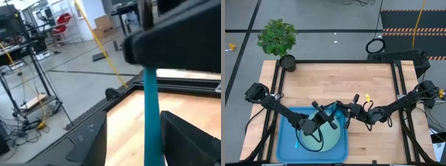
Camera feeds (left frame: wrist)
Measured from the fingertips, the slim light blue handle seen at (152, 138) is 0.6 inches away.
